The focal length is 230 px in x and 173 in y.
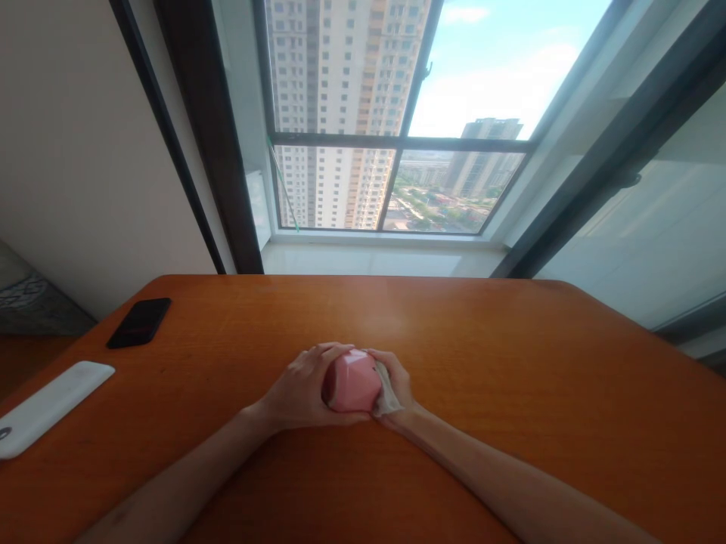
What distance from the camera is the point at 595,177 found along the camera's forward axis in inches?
27.74

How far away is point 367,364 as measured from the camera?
33.6cm

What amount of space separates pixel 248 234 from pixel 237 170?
0.237 metres

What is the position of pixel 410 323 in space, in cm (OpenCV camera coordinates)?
(10.1, 15.1, 54.9)

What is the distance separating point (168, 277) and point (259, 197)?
4.849ft

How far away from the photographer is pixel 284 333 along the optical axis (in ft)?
1.545

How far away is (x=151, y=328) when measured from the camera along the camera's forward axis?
417mm

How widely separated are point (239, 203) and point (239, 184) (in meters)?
0.065

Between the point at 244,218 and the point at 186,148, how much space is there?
24.7 cm

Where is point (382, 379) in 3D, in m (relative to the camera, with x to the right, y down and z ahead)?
(0.025, 0.192, 0.329)

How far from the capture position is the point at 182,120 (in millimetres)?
409

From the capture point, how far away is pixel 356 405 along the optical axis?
1.003 feet

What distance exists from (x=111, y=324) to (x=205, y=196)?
452 mm

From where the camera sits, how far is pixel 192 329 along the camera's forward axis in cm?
45.4

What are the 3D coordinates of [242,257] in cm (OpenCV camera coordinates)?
(-40.2, -6.4, 72.2)

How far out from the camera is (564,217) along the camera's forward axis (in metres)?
0.788

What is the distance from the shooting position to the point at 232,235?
0.654 meters
